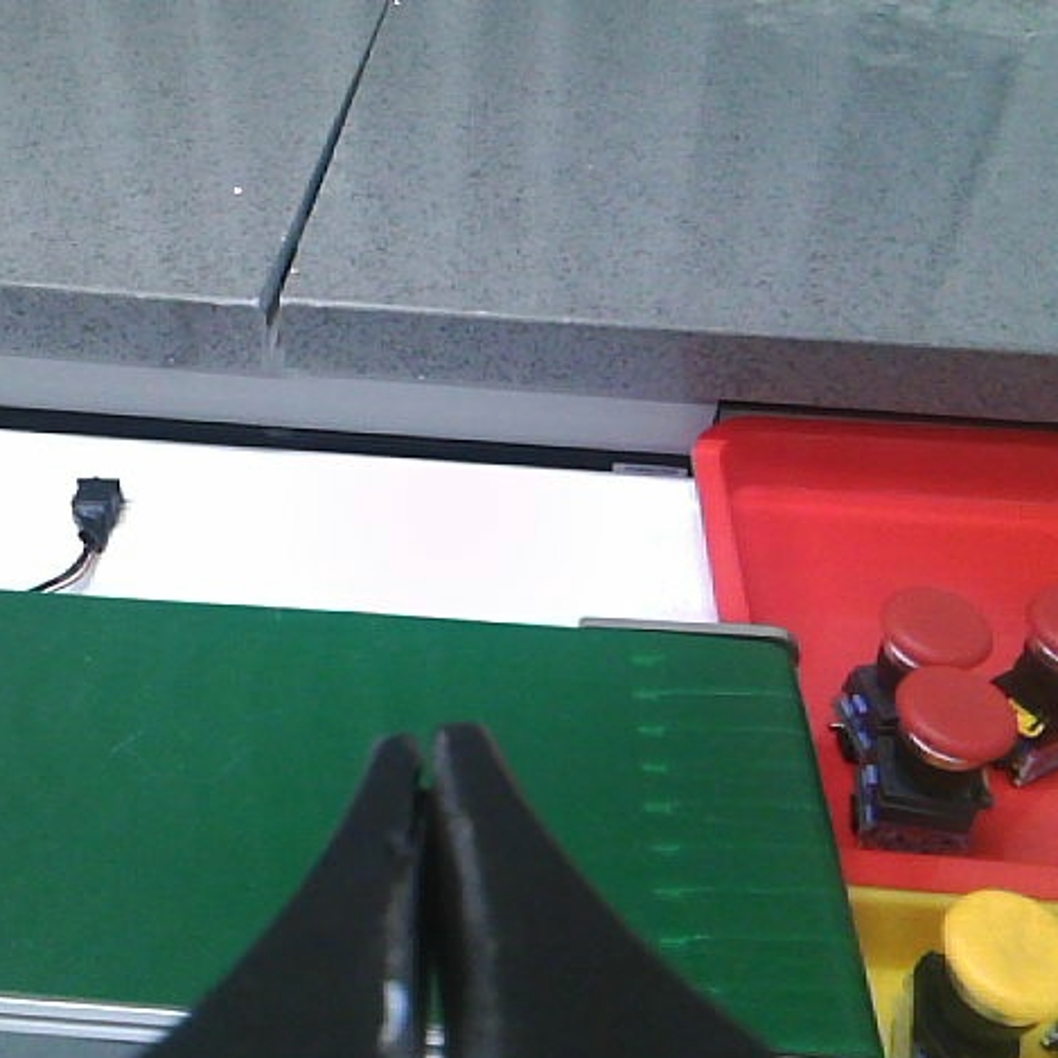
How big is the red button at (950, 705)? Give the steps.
True span: about 3.6 cm
Opposite edges: (931, 667), (980, 766)
Apparent span = sqrt((980 - 931)^2 + (766 - 667)^2) = 110 px
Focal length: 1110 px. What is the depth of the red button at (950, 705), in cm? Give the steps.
Depth = focal length * true span / apparent span = 1110 * 3.6 / 110 = 36.3 cm
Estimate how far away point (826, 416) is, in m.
0.543
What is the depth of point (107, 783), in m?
0.354
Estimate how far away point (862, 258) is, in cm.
55.9
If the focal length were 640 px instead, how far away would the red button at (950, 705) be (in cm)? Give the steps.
Depth = focal length * true span / apparent span = 640 * 3.6 / 110 = 20.9 cm
